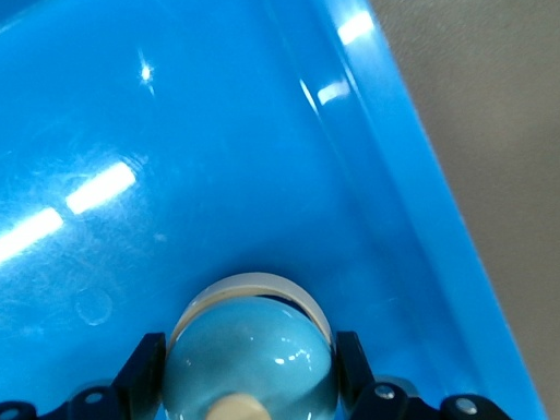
**how far apart the blue bell seen at (254, 351) and the point at (379, 256)
A) 0.208 meters B) 0.061 meters C) 0.383 meters D) 0.113 meters**
B) 0.061 meters

**Who is nearer to the camera, the point at (314, 229) or the blue bell seen at (254, 351)?
A) the blue bell seen at (254, 351) B) the point at (314, 229)**
A) the blue bell seen at (254, 351)

**So how far away from us is the point at (535, 358) in this picture?
A) 0.055 meters B) 0.097 meters C) 0.170 meters**
C) 0.170 meters

**I need to know: is the point at (243, 308) nearer the camera than the point at (85, 119) is?
A) No B) Yes**
B) Yes

